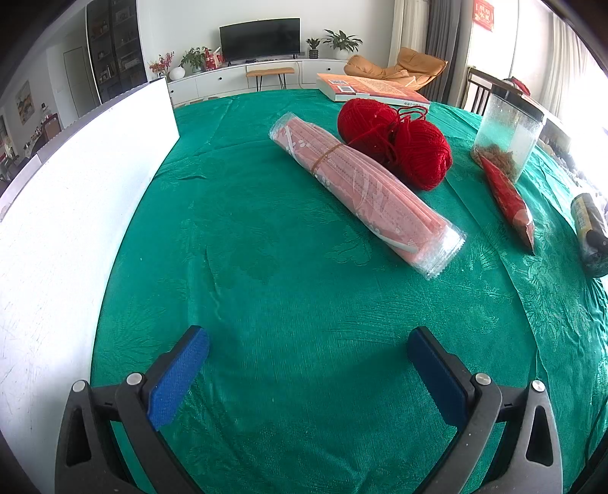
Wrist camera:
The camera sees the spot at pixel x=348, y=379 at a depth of 3.8 inches.
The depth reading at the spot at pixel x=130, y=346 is 4.0 inches.
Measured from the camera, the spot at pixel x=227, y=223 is 6.1 inches away.
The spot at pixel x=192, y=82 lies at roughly 70.1 inches from the camera.
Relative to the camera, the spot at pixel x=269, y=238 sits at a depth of 5.8 inches.
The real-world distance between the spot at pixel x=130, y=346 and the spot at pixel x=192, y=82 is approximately 113.3 inches.
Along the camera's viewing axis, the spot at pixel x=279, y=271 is 5.2 inches out.
